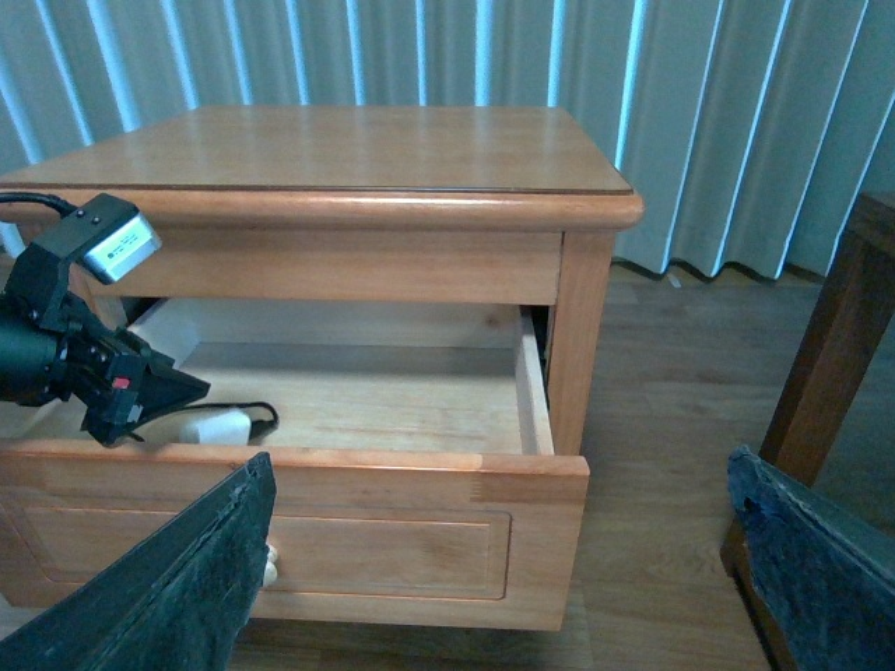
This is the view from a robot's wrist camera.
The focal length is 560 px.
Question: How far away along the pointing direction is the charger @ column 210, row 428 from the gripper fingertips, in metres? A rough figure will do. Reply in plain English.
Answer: Along the tool axis, the charger @ column 210, row 428 sits beyond the tool tip by 0.27 meters.

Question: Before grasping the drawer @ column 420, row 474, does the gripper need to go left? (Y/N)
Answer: Y

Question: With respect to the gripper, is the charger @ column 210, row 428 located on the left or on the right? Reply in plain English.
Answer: Relative to my fingers, the charger @ column 210, row 428 is on my left.

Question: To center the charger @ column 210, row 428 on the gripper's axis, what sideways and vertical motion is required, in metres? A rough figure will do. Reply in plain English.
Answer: To center the charger @ column 210, row 428 on the tool axis, the gripper moves 0.20 meters left and 0.21 meters down.

